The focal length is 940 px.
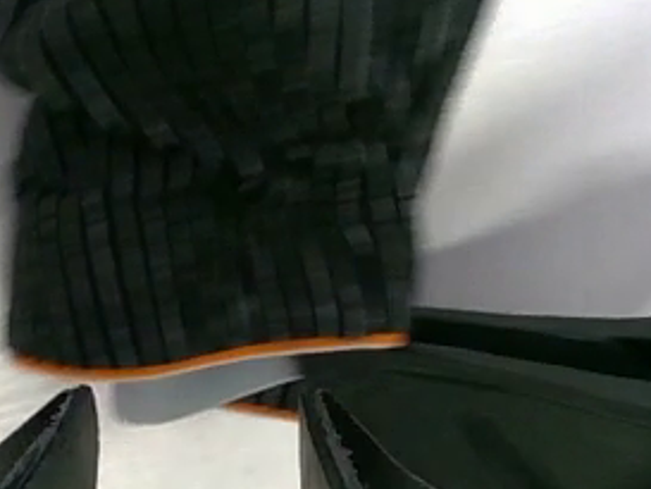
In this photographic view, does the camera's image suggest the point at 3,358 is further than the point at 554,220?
No

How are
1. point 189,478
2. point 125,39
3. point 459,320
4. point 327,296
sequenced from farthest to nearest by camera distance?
point 189,478 → point 459,320 → point 327,296 → point 125,39

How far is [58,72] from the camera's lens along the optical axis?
0.152 m

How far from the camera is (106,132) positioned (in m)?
0.161

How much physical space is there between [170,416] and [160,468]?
3.1 cm

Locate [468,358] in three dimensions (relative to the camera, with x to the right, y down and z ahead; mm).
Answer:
(28, 23, 190)

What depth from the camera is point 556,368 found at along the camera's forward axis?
190 millimetres

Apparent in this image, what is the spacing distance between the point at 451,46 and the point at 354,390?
72 millimetres

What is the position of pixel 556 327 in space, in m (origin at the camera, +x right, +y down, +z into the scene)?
(0.051, 0.019, 0.212)

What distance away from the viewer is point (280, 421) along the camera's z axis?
0.240m

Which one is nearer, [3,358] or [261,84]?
[261,84]

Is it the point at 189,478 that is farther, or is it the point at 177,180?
the point at 189,478

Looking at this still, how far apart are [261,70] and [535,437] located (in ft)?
0.295

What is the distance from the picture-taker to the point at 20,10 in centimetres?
15.0

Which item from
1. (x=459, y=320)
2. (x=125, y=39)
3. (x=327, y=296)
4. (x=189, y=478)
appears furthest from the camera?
(x=189, y=478)

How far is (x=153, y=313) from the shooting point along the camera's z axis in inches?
6.63

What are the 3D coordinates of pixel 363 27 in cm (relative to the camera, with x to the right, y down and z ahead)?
(0.6, -3.6, 15.9)

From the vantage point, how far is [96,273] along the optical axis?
6.53 inches

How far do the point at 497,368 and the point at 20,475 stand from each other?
0.359 ft

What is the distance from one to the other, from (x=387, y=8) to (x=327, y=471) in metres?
0.088

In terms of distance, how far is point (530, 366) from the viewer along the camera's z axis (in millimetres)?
190

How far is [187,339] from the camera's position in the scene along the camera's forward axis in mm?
170

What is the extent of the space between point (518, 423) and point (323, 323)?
0.045 m
